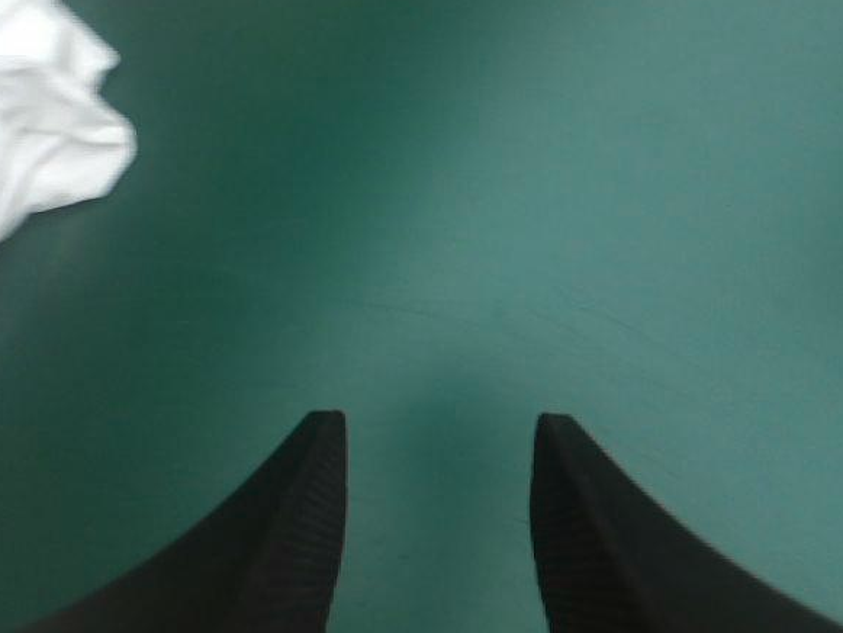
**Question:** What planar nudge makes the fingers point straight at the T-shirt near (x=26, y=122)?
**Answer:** 20cm to the left; 2cm up

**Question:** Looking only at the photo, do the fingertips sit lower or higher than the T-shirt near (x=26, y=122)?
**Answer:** lower

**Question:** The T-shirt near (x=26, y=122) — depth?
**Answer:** 35cm

